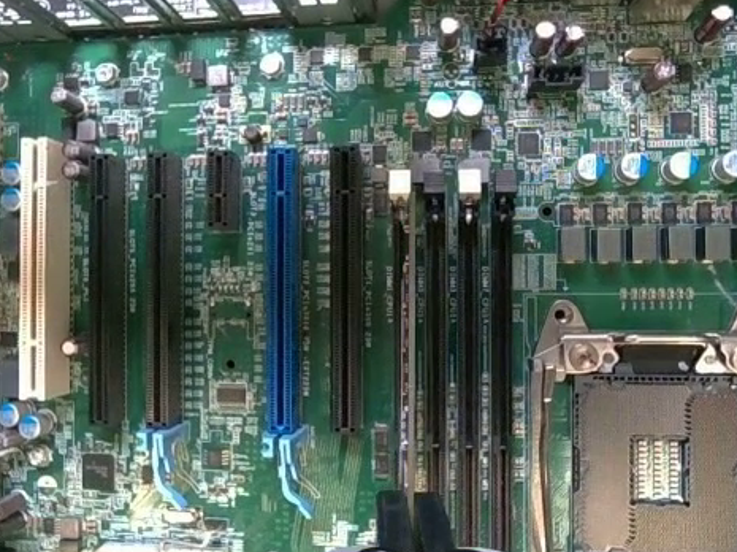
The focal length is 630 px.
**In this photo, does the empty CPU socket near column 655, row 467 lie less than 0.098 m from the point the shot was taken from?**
No.

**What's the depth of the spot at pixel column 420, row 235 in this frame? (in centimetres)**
20.0 cm.

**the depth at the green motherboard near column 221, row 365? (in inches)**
8.2 in.

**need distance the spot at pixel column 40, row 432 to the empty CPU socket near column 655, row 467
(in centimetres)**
20.0 cm.

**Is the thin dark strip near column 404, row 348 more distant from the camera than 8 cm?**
Yes.

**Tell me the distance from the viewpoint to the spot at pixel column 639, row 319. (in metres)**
0.193 m.

